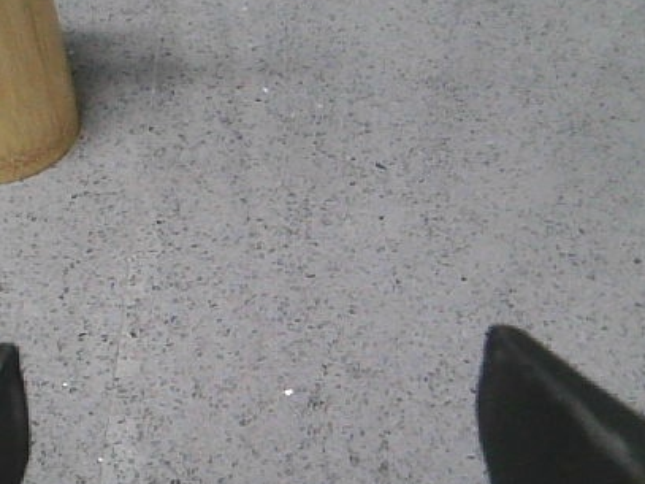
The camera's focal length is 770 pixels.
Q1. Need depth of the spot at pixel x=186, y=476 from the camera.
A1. Around 29.6 centimeters.

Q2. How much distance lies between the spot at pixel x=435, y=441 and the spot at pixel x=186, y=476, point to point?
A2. I'd say 9.6 centimeters.

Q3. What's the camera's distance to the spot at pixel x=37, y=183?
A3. About 37.3 centimeters.

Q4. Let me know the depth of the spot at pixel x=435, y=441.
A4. Roughly 31.2 centimeters.

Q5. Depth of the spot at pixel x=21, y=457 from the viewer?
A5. Looks like 10.8 centimeters.

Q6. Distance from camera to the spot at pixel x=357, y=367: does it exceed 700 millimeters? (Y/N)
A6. N

